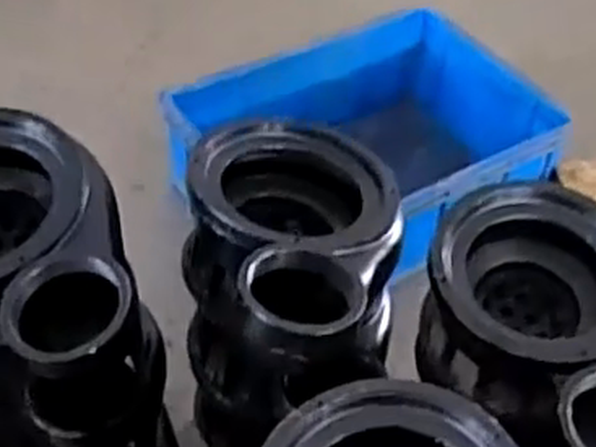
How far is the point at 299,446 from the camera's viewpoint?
1.548 ft

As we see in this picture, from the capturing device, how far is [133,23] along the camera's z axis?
54.90 inches

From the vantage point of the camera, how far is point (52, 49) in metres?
1.39

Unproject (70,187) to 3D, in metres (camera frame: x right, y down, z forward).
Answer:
(-0.148, -0.023, 0.602)

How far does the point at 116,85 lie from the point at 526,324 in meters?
0.91

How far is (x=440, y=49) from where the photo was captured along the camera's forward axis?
1.13 meters

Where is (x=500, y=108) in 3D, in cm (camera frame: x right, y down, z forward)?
(24.2, -13.8, 106.7)

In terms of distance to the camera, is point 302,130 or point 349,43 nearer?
point 302,130

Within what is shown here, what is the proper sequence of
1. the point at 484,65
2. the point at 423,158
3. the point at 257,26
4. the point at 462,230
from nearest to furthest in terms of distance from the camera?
the point at 462,230
the point at 484,65
the point at 423,158
the point at 257,26

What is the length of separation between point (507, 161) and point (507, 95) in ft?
0.33

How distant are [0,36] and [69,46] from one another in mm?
98

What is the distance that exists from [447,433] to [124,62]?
1032 mm

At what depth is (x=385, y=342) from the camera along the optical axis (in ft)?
2.18

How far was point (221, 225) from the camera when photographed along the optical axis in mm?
579

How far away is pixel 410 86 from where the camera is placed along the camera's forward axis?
3.845 feet

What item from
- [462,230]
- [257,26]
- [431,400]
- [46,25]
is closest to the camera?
[431,400]

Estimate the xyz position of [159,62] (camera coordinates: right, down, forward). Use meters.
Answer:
(-0.212, -0.248, 1.419)

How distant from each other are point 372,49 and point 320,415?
73.6 cm

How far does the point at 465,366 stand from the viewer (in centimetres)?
58.8

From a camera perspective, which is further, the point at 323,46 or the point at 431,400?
the point at 323,46

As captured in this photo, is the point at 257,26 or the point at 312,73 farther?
the point at 257,26

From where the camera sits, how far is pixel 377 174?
0.63 metres

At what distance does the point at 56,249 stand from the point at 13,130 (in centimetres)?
9.6
